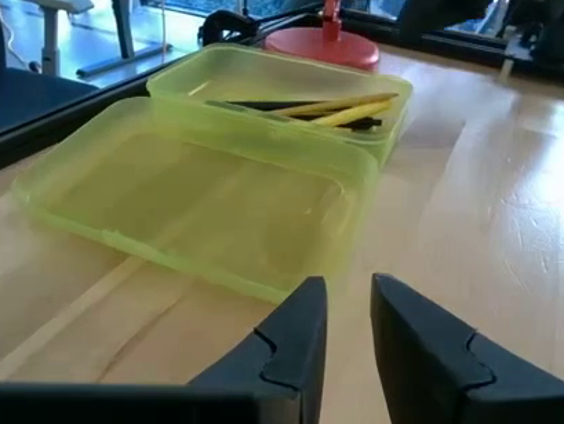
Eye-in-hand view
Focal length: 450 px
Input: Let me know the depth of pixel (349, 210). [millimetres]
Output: approximately 320 mm
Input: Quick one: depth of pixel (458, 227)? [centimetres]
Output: approximately 31.6 cm
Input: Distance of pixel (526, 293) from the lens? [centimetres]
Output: approximately 26.7 cm
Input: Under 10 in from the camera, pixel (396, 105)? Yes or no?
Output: no
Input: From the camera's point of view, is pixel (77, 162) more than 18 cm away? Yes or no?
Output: yes
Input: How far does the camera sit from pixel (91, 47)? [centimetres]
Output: approximately 320.3 cm
